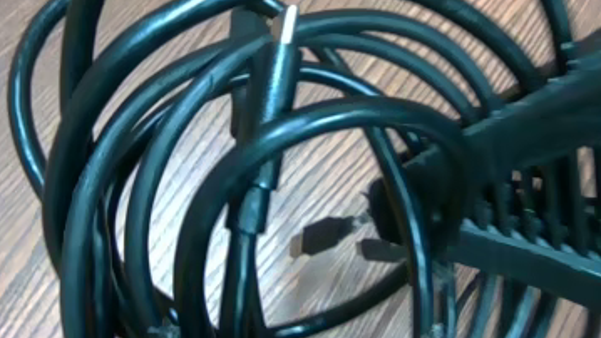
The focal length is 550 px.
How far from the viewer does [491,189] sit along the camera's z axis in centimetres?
11.2

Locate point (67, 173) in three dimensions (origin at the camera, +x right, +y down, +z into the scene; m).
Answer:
(-0.044, 0.001, 0.102)

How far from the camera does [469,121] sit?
115mm

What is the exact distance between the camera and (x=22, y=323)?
13.72 inches

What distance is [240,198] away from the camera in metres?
0.097

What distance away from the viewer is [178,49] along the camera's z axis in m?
0.412

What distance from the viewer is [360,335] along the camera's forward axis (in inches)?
14.03

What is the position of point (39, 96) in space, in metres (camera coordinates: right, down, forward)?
(-0.190, -0.053, 0.395)

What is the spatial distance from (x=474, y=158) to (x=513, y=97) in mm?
16

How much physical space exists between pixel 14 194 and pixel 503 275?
13.83 inches

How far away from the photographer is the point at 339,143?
39.6 centimetres

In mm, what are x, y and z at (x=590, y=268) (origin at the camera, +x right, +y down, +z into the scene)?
(57, 20, 106)

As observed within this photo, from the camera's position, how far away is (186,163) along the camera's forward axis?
0.386 meters

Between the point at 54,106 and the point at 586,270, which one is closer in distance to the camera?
the point at 586,270

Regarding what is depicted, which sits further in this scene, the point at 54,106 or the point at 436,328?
the point at 54,106

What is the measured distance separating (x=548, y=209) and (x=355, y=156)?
285mm

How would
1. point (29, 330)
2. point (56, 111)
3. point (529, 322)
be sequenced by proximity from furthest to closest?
point (56, 111) → point (29, 330) → point (529, 322)

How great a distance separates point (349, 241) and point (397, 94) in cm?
11.9

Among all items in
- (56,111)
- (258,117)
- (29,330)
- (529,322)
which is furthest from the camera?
(56,111)

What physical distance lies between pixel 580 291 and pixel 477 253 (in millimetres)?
21

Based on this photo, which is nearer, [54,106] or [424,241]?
[424,241]

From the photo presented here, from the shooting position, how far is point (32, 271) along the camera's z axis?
359mm

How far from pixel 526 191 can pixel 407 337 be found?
26.9 centimetres
